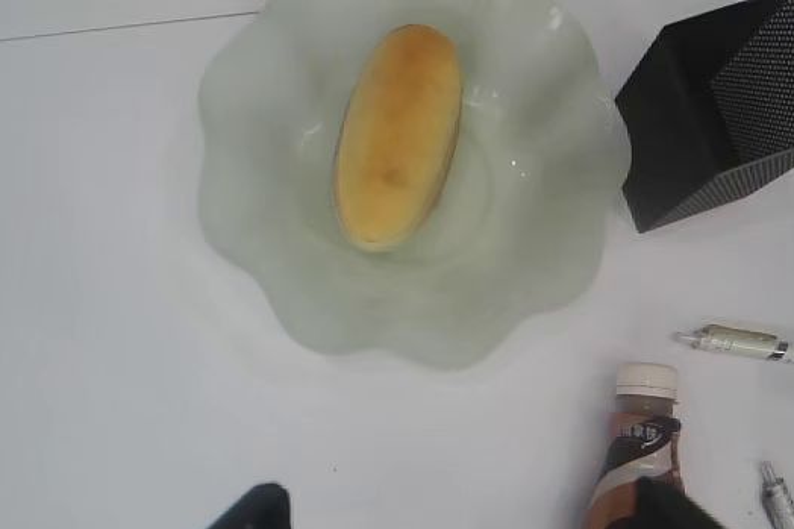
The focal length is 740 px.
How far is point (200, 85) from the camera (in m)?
0.367
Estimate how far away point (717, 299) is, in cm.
43.4
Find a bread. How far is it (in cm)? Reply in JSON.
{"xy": [397, 134], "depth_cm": 36.1}
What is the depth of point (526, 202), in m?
0.422
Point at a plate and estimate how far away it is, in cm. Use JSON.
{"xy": [267, 199], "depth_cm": 39.6}
